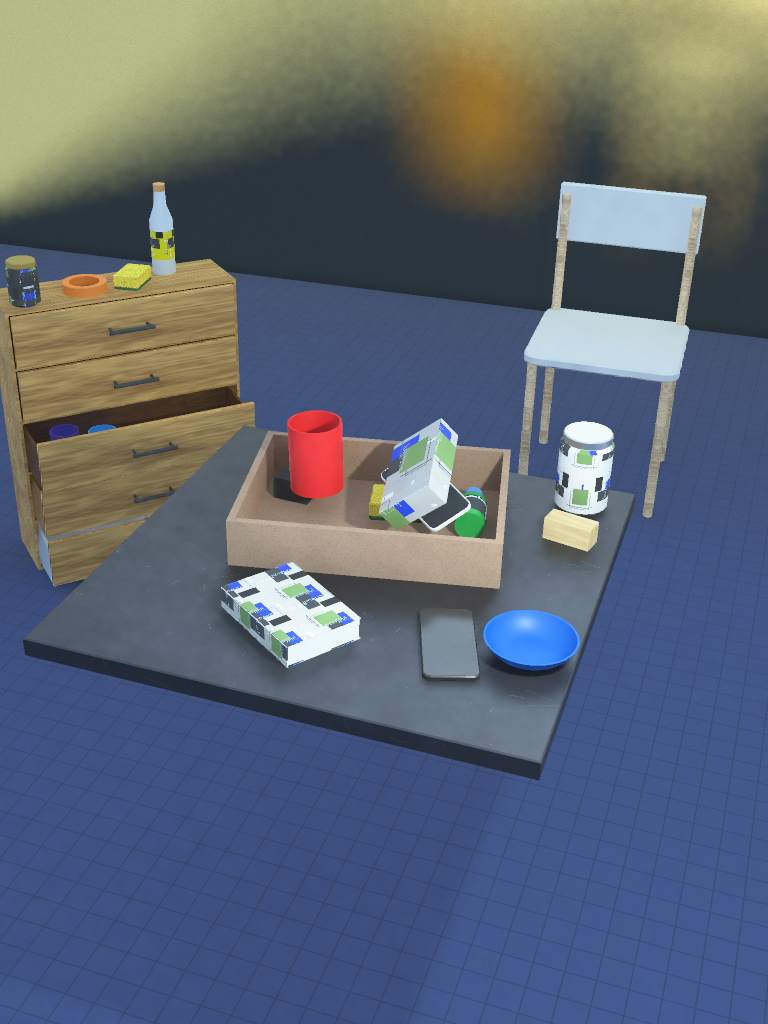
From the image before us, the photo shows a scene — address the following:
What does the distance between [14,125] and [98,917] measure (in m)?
4.115

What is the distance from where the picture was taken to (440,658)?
164.0 centimetres

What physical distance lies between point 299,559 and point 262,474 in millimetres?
222

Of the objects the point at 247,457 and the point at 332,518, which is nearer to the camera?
the point at 332,518

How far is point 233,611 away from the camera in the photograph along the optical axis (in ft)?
5.636

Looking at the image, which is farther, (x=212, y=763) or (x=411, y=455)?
(x=212, y=763)

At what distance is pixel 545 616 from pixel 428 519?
279 millimetres

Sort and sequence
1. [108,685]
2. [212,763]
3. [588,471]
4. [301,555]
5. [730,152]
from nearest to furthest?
[301,555] < [588,471] < [212,763] < [108,685] < [730,152]

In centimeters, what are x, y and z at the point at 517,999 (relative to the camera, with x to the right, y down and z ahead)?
(23.4, 85.4, 218.9)

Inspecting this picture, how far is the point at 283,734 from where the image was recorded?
2.793 metres

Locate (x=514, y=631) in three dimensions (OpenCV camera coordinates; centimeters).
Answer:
(17.7, 16.2, 169.6)

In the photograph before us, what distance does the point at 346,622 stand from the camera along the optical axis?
65.45 inches

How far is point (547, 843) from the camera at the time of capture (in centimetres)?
251.9

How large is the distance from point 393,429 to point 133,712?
1.619 metres

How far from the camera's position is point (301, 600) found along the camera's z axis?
5.595 ft

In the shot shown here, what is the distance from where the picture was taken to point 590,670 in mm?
3027

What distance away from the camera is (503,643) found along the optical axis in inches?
66.00
